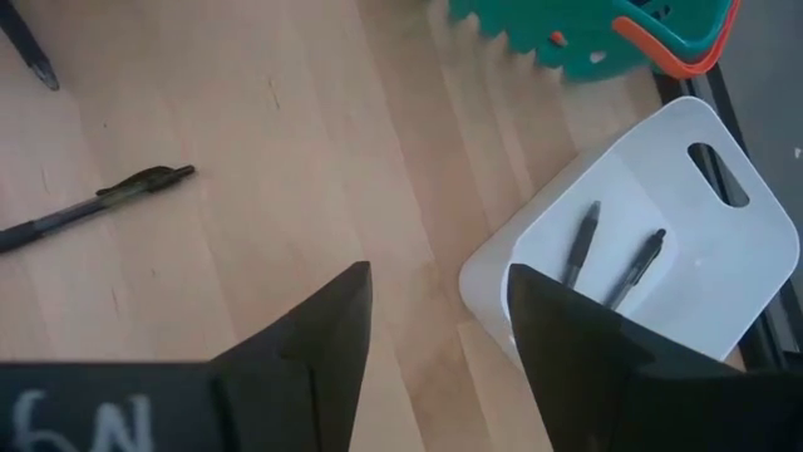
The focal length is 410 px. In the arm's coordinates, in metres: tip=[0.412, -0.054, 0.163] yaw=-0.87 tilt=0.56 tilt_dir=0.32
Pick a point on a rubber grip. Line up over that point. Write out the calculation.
Rubber grip: pixel (18, 236)
Going straight down, the gripper lands at: (360, 291)
Error right in the picture ≈ -0.193 m
Error up in the picture ≈ 0.030 m
Picture right, in the arm's axes = (cos(yaw), sin(yaw)) = (cos(-0.87), sin(-0.87)) = (0.645, -0.764)
Picture up, in the arm's axes = (-sin(yaw), cos(yaw)) = (0.764, 0.645)
Move = error right × picture right + error up × picture up = -0.193 × (0.645, -0.764) + 0.030 × (0.764, 0.645) = (-0.102, 0.167) m
Target = tip + move = (0.412, -0.054) + (-0.102, 0.167) = (0.310, 0.113) m
Length of the move = √((-0.102)² + 0.167²) = 0.196 m
Lined up already (within 0.02 m)? 0.196 ≥ 0.02, so no
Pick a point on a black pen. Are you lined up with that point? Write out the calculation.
Black pen: pixel (157, 177)
Going straight down, the gripper lands at: (360, 291)
Error right in the picture ≈ -0.127 m
Error up in the picture ≈ 0.068 m
Picture right, in the arm's axes = (cos(yaw), sin(yaw)) = (cos(-0.87), sin(-0.87)) = (0.645, -0.764)
Picture up, in the arm's axes = (-sin(yaw), cos(yaw)) = (0.764, 0.645)
Move = error right × picture right + error up × picture up = -0.127 × (0.645, -0.764) + 0.068 × (0.764, 0.645) = (-0.030, 0.141) m
Target = tip + move = (0.412, -0.054) + (-0.030, 0.141) = (0.382, 0.087) m
Length of the move = √((-0.030)² + 0.141²) = 0.144 m
Lined up (within 0.02 m)? 0.144 ≥ 0.02, so no
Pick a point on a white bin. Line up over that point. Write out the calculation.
White bin: pixel (718, 274)
Going straight down, the gripper lands at: (360, 291)
Error right in the picture ≈ 0.257 m
Error up in the picture ≈ 0.012 m
Picture right, in the arm's axes = (cos(yaw), sin(yaw)) = (cos(-0.87), sin(-0.87)) = (0.645, -0.764)
Picture up, in the arm's axes = (-sin(yaw), cos(yaw)) = (0.764, 0.645)
Move = error right × picture right + error up × picture up = 0.257 × (0.645, -0.764) + 0.012 × (0.764, 0.645) = (0.175, -0.189) m
Target = tip + move = (0.412, -0.054) + (0.175, -0.189) = (0.587, -0.243) m
Length of the move = √(0.175² + (-0.189)²) = 0.258 m
Lined up already (within 0.02 m)? 0.258 ≥ 0.02, so no
